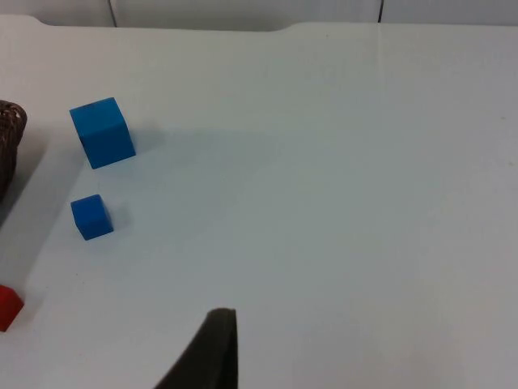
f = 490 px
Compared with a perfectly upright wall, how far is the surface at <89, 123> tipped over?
89 deg
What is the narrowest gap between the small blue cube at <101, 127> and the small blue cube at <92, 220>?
64 millimeters
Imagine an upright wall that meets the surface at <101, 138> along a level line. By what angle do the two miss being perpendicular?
88 deg
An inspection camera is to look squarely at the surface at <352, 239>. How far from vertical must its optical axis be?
0 deg
